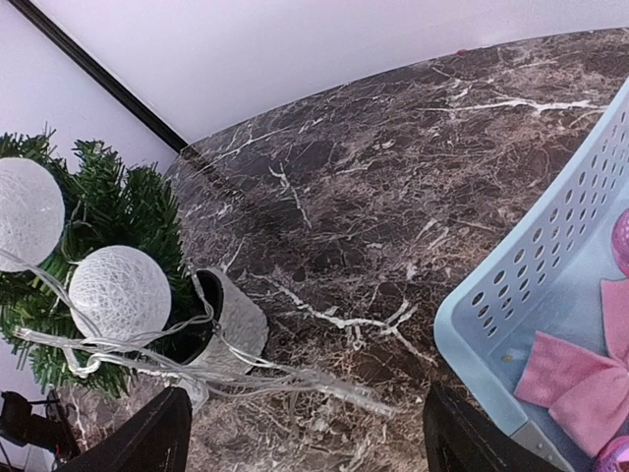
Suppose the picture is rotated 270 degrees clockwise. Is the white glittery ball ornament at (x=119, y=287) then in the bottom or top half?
bottom
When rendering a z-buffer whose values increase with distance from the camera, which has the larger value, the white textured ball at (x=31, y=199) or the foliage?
the foliage
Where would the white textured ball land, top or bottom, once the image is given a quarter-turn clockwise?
top
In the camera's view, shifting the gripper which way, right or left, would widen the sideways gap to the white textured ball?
right
